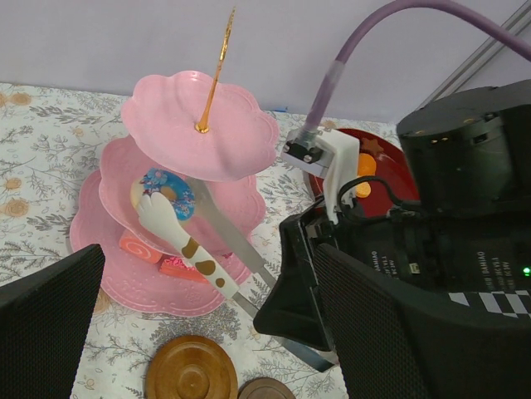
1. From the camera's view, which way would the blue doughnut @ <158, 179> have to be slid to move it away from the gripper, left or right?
left
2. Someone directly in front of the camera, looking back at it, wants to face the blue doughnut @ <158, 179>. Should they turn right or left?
right
